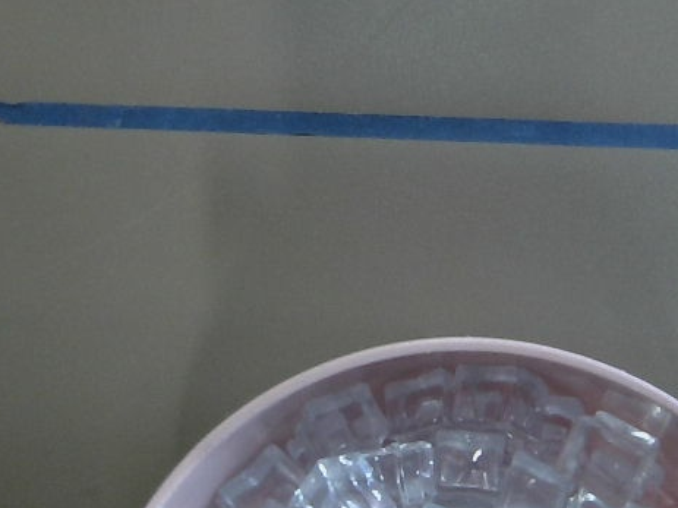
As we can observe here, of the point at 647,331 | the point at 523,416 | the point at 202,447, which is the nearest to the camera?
the point at 202,447

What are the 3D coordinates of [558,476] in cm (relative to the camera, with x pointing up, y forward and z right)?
(-7.1, 21.4, 7.0)

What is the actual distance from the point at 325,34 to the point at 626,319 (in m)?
0.170

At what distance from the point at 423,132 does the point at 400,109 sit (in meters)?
0.014

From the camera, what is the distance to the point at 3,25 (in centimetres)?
29.5

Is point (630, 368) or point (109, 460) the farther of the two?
point (109, 460)

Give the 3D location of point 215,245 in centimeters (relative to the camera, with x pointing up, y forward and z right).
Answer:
(0.4, 28.5, -5.1)

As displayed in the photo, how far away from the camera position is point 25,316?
0.293m

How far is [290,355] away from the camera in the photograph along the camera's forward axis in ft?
0.921

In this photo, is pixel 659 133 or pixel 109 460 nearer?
pixel 659 133

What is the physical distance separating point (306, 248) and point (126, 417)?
0.102 metres

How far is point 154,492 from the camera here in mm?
286

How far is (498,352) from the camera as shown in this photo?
6.97 inches

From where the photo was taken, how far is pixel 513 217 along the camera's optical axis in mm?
272

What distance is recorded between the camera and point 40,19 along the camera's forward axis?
0.293 m

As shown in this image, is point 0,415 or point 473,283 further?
point 0,415

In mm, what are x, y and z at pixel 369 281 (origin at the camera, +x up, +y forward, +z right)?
(-11, 278, 13)

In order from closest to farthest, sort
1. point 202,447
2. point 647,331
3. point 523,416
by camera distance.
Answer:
point 202,447
point 523,416
point 647,331

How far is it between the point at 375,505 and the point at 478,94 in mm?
163

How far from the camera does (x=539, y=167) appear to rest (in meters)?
0.271

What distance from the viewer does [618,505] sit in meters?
0.210

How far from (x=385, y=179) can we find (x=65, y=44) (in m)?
0.147
